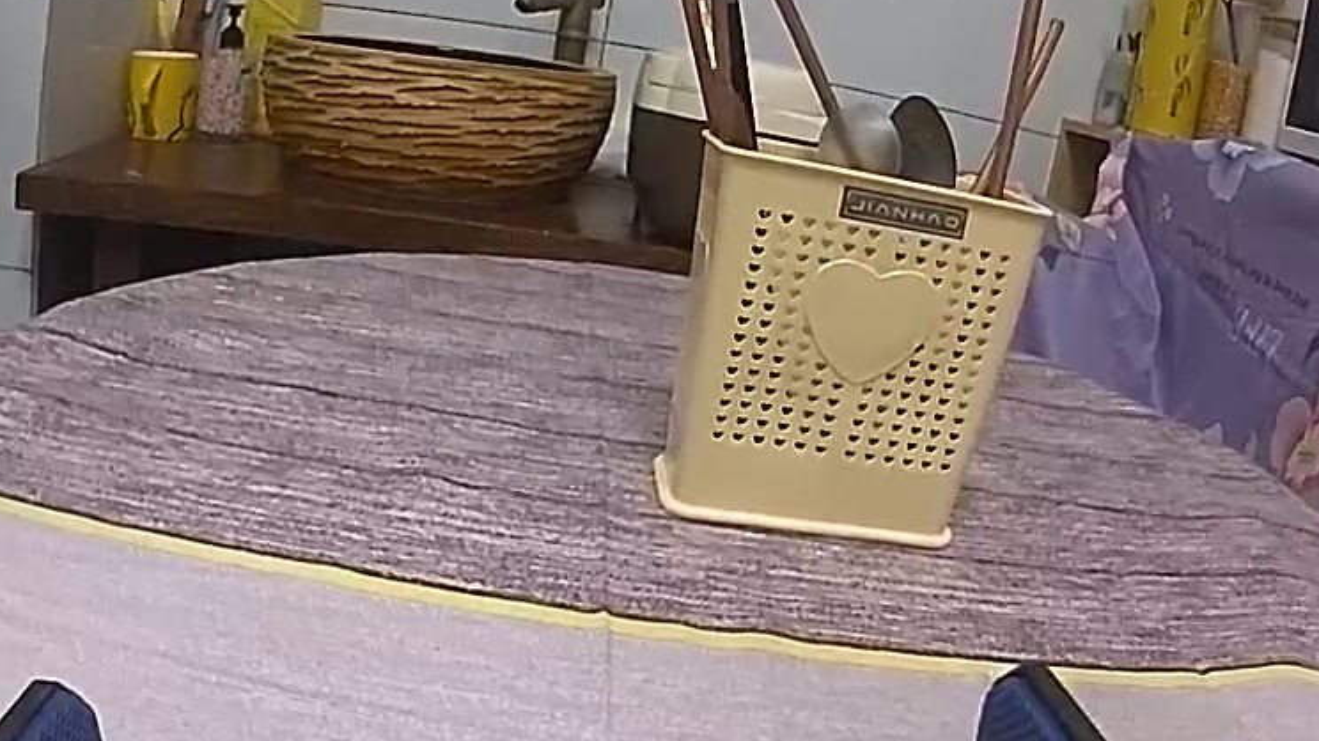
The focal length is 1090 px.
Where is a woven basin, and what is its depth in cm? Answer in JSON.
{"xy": [376, 112], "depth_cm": 99.9}
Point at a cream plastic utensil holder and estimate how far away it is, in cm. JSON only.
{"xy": [850, 305], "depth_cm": 41.6}
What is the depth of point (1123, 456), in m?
0.60
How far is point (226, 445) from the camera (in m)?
0.45
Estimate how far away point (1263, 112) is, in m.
1.12
